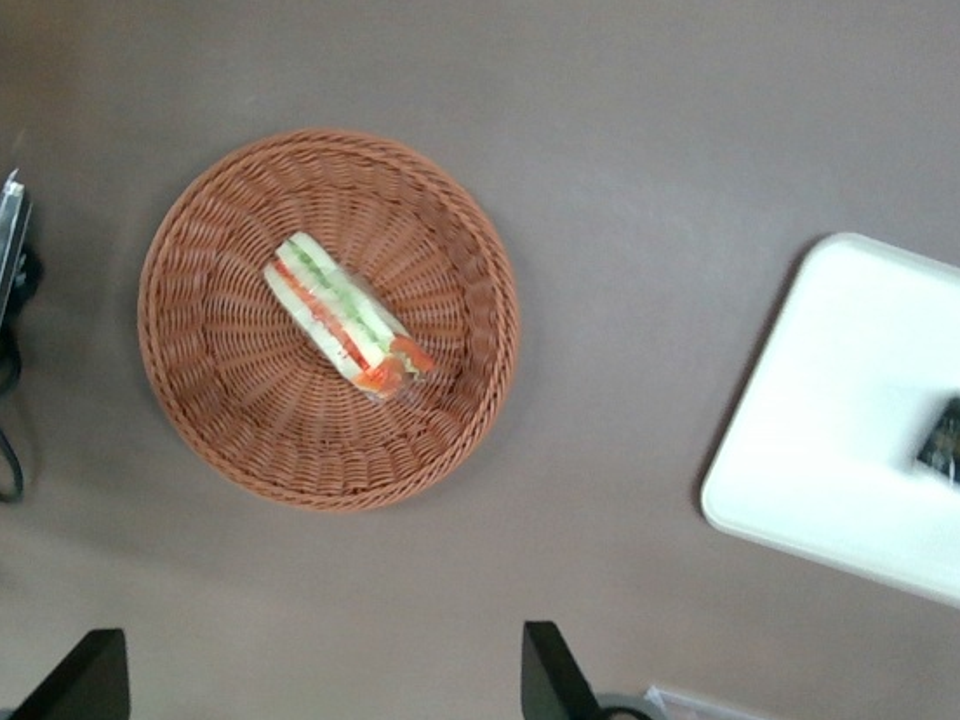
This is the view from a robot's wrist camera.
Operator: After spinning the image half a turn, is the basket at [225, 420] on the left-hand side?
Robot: no
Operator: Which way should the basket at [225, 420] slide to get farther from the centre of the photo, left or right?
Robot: left
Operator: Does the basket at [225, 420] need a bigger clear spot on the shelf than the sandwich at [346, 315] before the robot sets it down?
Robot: yes
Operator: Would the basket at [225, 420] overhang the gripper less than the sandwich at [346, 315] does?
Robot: no
